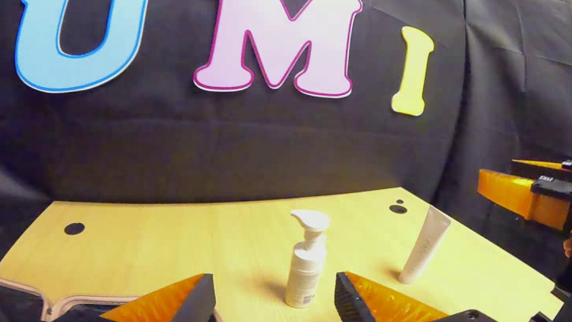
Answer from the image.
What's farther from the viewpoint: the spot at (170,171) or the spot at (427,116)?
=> I think the spot at (427,116).
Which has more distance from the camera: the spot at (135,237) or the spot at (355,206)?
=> The more distant is the spot at (355,206).
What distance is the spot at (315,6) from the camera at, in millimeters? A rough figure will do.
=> It's 466 mm away.
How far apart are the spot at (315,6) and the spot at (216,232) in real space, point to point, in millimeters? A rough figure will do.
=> Around 614 mm.
